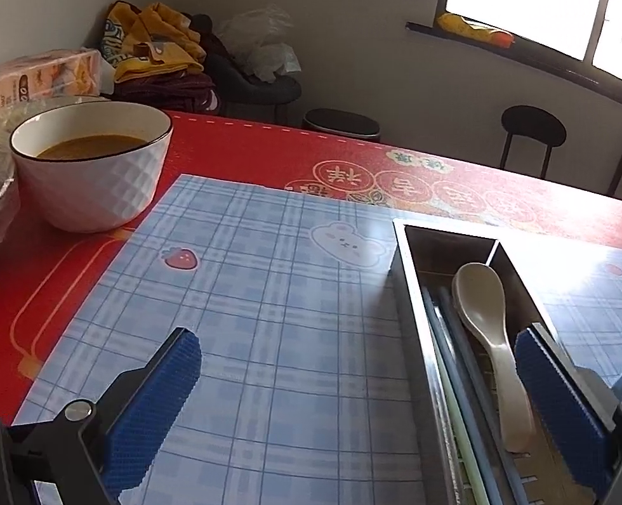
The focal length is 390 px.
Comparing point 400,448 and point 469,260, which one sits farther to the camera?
point 469,260

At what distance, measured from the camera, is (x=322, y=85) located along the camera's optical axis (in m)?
1.165

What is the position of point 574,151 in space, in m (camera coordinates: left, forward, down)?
(-1.005, 1.215, -0.371)

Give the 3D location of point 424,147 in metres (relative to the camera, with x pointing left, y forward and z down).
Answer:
(-0.382, 1.254, -0.355)

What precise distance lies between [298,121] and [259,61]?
0.316m

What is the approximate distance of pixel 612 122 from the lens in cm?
113.0

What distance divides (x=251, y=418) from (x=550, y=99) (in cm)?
142.1

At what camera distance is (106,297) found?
0.232m

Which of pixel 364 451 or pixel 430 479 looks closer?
pixel 430 479

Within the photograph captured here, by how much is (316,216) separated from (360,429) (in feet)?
0.692

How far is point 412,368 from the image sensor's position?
0.210m

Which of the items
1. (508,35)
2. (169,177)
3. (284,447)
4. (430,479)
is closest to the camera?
(430,479)

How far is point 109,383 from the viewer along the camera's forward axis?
183 millimetres

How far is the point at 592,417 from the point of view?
6.1cm

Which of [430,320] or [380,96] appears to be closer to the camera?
[430,320]

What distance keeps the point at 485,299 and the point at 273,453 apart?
179 mm

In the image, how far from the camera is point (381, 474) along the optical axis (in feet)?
0.543

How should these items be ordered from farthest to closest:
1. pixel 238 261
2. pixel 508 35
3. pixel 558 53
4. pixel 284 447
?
pixel 558 53 → pixel 508 35 → pixel 238 261 → pixel 284 447

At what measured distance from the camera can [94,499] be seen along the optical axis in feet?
0.155

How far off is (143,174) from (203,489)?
0.221 meters

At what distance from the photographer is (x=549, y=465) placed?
0.540 ft

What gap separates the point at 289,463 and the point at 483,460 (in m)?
0.098

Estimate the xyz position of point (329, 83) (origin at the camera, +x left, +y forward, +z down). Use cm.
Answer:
(-5.0, 116.1, -53.5)
